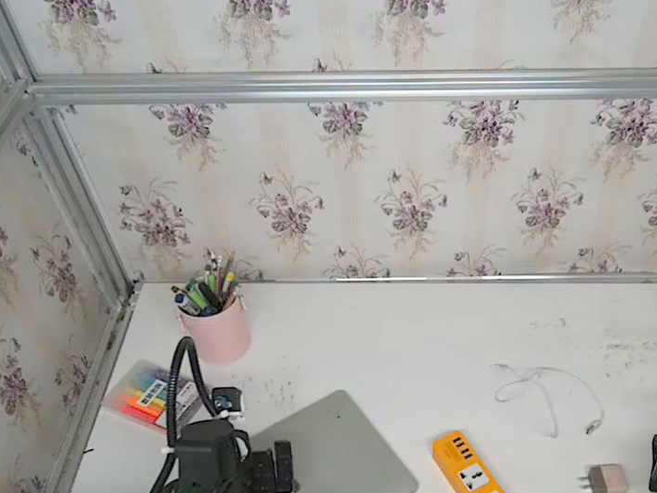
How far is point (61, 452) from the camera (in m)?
1.046
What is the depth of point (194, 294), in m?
1.022
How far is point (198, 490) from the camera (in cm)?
71.5
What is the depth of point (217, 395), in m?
0.814
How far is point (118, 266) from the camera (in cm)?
119.2
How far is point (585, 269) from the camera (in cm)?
126.1
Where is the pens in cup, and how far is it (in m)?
(217, 288), 1.049 m
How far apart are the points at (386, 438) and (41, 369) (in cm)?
50.1
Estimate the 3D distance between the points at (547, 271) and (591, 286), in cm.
8.5
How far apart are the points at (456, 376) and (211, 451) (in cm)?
47.3
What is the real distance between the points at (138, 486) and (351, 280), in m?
0.609
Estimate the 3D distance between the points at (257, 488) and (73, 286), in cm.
52.7
